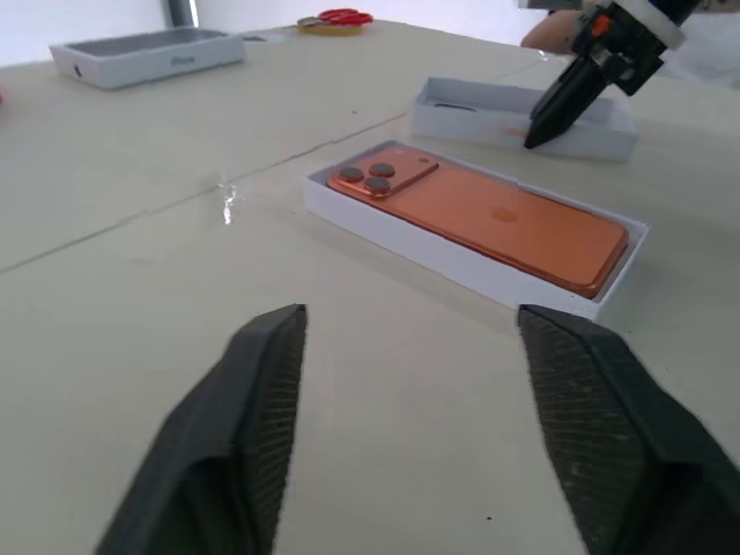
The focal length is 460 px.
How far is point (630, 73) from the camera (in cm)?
30.3
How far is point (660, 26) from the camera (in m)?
0.28
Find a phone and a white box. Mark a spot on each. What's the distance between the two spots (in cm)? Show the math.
Phone: at (556, 242), depth: about 23.6 cm
White box: at (474, 271), depth: about 22.9 cm
Offset in the image plane: about 4.7 cm
Depth offset = 23.6 - 22.9 = 0.7 cm
Total distance = sqrt(offset in the image plane^2 + depth offset^2) = sqrt(4.7^2 + 0.7^2) = 4.8 cm
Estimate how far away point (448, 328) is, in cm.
20.6
